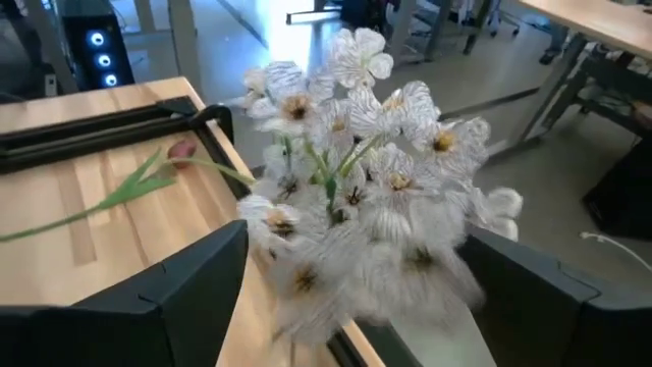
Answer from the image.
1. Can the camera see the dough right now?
no
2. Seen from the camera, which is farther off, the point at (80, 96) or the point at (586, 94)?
I think the point at (586, 94).
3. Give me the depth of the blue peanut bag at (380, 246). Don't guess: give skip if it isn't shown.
skip
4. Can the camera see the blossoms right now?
yes
